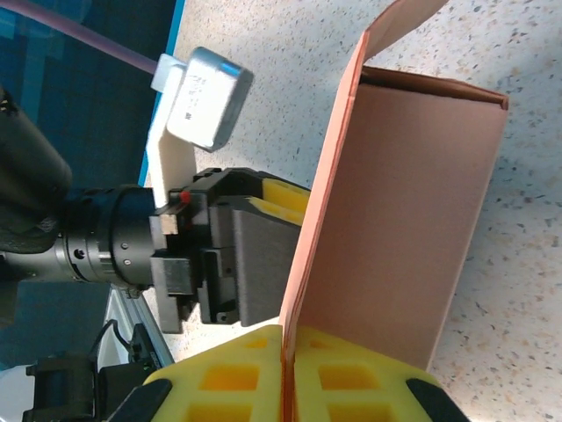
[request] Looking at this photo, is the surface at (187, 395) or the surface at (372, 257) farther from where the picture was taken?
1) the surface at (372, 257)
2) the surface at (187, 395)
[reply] 1)
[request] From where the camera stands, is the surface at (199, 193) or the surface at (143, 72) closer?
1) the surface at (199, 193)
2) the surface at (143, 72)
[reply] 1)
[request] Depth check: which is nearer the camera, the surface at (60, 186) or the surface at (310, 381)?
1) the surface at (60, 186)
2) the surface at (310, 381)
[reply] 2)
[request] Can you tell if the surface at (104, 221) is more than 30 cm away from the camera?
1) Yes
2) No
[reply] 2)
